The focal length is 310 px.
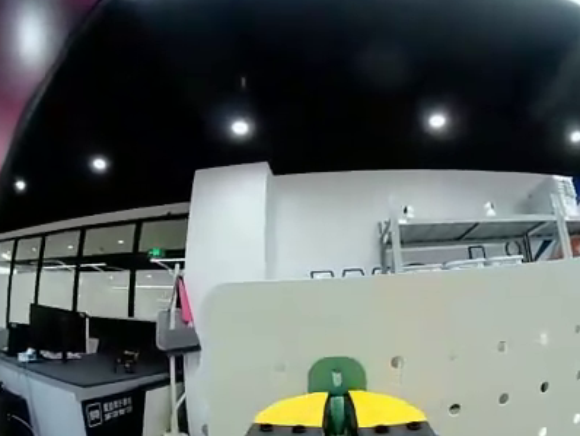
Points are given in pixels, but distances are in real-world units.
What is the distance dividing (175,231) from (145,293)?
2.694ft

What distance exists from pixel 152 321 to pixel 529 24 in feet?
14.39

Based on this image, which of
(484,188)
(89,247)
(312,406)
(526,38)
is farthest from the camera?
(89,247)

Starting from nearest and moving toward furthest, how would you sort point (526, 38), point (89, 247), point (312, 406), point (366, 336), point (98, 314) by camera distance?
point (312, 406), point (366, 336), point (526, 38), point (98, 314), point (89, 247)

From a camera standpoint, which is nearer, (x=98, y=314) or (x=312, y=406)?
(x=312, y=406)

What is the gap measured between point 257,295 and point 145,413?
2199 mm

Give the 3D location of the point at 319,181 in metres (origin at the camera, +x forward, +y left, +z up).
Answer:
(2.925, -0.280, 0.349)

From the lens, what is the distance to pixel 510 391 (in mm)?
97

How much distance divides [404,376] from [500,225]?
2544 millimetres

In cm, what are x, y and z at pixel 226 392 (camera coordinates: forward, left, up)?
(12.1, 3.1, -7.7)

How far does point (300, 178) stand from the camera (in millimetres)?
2963

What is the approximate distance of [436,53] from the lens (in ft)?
6.40

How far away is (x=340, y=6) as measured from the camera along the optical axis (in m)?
1.72

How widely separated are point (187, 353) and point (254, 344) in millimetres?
2280

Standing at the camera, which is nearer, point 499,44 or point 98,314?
point 499,44

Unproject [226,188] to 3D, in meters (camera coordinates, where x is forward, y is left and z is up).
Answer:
(2.710, 0.568, 0.263)

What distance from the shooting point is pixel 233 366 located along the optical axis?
0.12 metres

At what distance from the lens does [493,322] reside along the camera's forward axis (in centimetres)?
11.0

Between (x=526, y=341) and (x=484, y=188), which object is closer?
(x=526, y=341)

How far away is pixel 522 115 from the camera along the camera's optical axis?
2.28m

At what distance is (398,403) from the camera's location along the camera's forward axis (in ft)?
0.27

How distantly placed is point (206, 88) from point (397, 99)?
1.64 meters

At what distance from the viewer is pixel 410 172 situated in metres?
2.83
